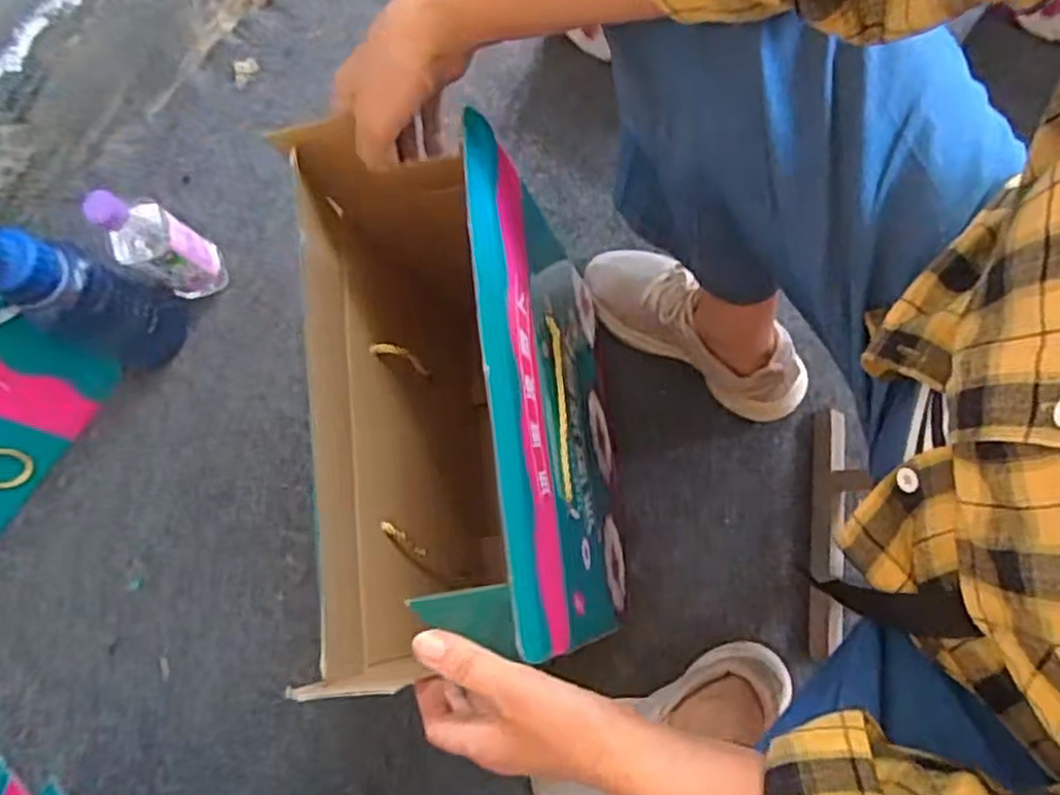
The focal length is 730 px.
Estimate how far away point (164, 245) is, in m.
0.722
